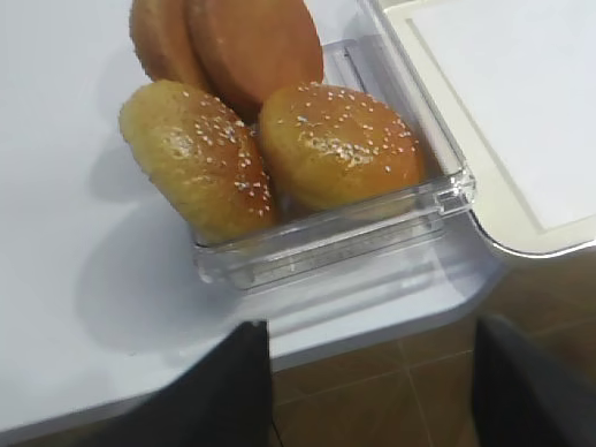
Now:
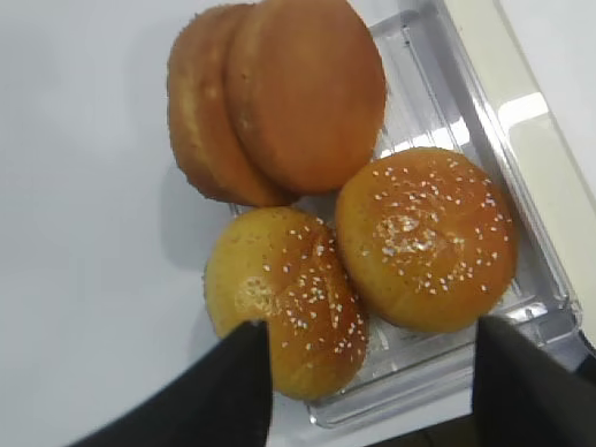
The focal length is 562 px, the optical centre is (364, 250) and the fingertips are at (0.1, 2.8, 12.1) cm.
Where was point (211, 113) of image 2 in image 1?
out of view
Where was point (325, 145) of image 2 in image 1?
[263, 66]
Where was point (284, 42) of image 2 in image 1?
out of view
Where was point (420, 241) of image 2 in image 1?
[333, 117]
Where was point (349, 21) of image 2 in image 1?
[299, 6]
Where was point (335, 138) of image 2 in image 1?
[272, 66]
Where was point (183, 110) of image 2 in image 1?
out of view
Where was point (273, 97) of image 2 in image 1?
out of view
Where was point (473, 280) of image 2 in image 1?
[378, 158]
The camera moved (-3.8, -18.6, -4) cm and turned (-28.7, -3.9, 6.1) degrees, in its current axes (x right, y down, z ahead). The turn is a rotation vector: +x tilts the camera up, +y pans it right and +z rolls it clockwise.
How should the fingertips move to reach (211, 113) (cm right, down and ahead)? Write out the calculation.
In image 1: out of view, so can't triangulate
Depth by eye ~ 24.1 cm
Right of the camera = (x - centre x) * depth / focal length = (211 - 364) * 24.1 / 562 = -6.6 cm
Down from the camera = (y - centre y) * depth / focal length = (113 - 250) * 24.1 / 562 = -5.9 cm
From the fingertips = (right, down, depth) - fingertips = (-6.6, -5.9, 24.1) - (0.1, 2.8, 12.1) = (-6.7, -8.7, 12.0) cm
Between the fingers? no
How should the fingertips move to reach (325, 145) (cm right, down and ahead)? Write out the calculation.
In image 1: (263, 66)
Lens distortion: small
Without the rotation = (263, 66) rotated by (28.7, 3.9, -6.1) degrees = (228, -325)
Disparity in y = -325 - 145 = -470 px
Pixels from centre = -325 - 250 = -575 px
Depth = (focal length * move down - pixels from centre * move ahead) / disparity = (562 * (-18.6) - (-575) * (-4)) / (-470) = (-10453.2 - 2300) / (-470) = -12753.2 / (-470) = 27.1 cm
Right of the camera = (x - centre x) * depth / focal length = (325 - 364) * 27.1 / 562 = -1.9 cm
Down from the camera = (y - centre y) * depth / focal length = (145 - 250) * 27.1 / 562 = -5.1 cm
From the fingertips = (right, down, depth) - fingertips = (-1.9, -5.1, 27.1) - (0.1, 2.8, 12.1) = (-2.0, -7.9, 15.0) cm
Between the fingers? no
